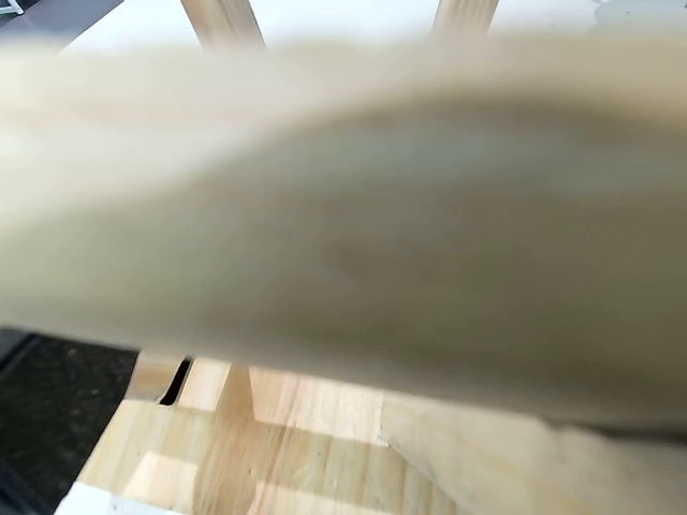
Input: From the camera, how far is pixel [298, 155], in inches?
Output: 1.6 inches
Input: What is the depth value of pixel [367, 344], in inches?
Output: 1.6 inches
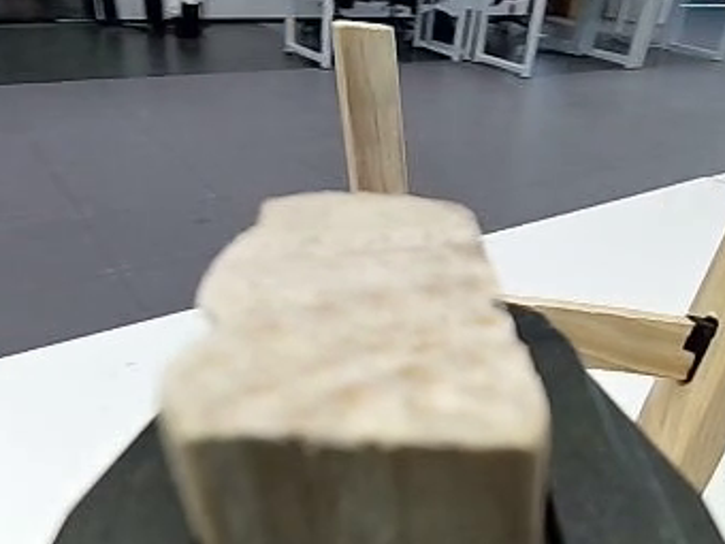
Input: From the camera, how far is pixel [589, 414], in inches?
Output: 2.5 inches
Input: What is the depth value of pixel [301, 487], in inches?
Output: 2.1 inches
